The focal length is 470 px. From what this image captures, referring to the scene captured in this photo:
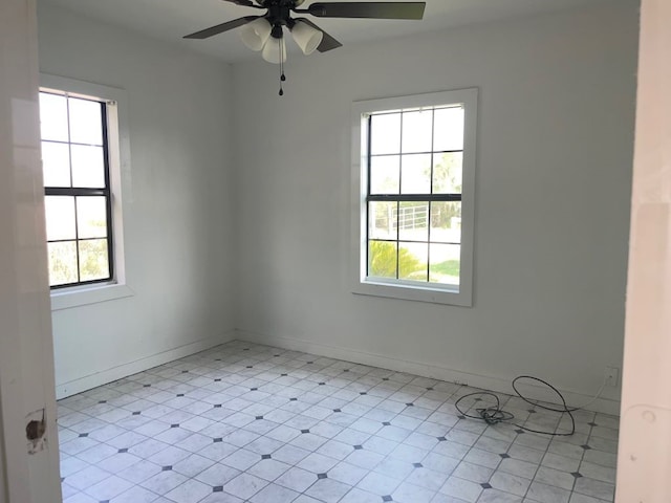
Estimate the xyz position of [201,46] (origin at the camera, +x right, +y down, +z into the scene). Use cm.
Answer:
(-119, -183, 420)

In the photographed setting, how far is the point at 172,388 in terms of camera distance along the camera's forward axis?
3.74m

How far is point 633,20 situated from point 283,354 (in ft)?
12.5

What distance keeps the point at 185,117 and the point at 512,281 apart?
3.18 meters

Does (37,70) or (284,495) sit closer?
(37,70)

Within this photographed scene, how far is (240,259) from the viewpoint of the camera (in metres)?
4.96

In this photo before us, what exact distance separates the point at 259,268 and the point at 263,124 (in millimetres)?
1449

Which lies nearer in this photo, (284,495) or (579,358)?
(284,495)

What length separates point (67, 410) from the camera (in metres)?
3.33

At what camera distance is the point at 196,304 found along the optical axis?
459 centimetres

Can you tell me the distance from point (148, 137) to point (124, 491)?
278cm

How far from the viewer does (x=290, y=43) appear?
404 centimetres

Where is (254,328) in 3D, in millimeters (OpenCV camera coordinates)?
(-853, 809, 4938)

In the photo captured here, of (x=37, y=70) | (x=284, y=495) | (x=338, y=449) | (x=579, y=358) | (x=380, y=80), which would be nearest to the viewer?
(x=37, y=70)

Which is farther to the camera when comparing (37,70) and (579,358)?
(579,358)

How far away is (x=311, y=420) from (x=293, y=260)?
1784mm

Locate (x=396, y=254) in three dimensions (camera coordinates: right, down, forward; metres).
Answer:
(0.54, 0.02, 4.17)

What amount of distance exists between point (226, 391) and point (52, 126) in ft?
7.78

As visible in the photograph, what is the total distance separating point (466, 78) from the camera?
3.62m

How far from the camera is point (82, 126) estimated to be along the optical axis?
3646 mm

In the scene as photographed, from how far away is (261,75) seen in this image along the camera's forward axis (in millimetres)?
4598

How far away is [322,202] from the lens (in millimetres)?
4375

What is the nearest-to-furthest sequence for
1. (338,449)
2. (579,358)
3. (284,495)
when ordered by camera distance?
1. (284,495)
2. (338,449)
3. (579,358)
